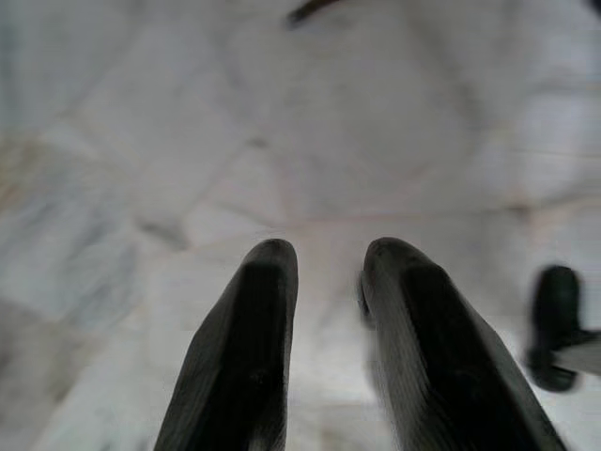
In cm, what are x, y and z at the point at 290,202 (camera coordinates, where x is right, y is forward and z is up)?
(-2.6, 74.4, 4.3)

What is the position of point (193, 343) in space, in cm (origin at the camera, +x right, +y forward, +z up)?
(-2.0, 6.9, -2.2)

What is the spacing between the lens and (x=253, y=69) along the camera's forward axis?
793 millimetres

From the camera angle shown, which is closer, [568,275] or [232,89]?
[568,275]

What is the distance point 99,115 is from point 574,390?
40.27 inches

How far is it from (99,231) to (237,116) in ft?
1.258

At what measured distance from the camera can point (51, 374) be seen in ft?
2.678

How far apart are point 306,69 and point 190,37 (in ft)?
0.863

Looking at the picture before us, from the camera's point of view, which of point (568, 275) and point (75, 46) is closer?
point (568, 275)

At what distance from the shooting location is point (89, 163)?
2.707ft

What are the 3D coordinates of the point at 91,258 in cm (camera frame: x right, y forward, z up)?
(-45.3, 81.1, -7.4)

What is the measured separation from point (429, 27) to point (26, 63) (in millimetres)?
880

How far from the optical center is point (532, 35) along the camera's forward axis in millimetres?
771

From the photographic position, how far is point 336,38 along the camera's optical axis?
2.568ft

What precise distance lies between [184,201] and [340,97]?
1.261ft

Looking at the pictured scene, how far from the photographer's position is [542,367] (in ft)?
1.922

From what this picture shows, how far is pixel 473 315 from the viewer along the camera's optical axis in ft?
0.222

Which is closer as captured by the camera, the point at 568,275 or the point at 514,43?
the point at 568,275

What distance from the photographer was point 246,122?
788 mm

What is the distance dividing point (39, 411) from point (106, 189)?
49.9 centimetres

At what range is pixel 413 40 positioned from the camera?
77.9 centimetres
